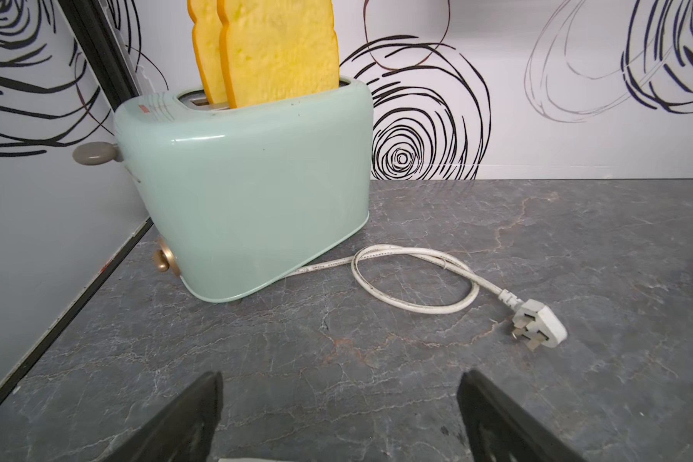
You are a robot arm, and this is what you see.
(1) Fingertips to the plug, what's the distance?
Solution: 21.3 centimetres.
